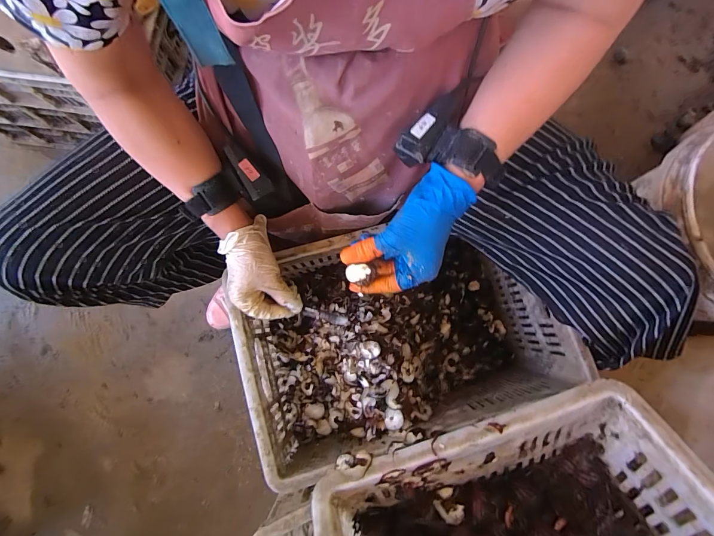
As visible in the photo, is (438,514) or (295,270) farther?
(295,270)

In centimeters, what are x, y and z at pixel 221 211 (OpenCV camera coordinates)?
(-15.0, -6.3, 37.0)

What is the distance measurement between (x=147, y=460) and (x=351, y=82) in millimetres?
814

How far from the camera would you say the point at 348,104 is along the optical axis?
315mm

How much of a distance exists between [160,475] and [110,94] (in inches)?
28.29

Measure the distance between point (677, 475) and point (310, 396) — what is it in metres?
0.448

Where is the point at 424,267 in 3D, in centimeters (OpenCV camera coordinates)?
(6.6, 0.0, 32.8)

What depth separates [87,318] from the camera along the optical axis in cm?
75.1

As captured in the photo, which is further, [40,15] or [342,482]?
[342,482]

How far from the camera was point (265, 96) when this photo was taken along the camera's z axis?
1.079 ft

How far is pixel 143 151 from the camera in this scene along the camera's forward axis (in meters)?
0.321

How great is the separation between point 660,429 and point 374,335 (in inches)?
12.31

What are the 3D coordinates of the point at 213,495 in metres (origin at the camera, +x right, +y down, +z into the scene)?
(-0.292, 0.464, 0.680)

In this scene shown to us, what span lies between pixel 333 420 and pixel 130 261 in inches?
14.75

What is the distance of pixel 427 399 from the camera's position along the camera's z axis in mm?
539

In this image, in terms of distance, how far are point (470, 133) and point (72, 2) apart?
30.8cm

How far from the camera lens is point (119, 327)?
750mm

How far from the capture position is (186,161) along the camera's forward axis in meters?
0.346

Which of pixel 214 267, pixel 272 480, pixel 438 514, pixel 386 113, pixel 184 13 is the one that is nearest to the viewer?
pixel 184 13

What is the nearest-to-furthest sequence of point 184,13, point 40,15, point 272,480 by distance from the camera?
point 184,13
point 40,15
point 272,480

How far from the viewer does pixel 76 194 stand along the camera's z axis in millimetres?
359

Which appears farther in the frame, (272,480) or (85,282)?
(272,480)

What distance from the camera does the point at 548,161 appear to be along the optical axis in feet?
1.250
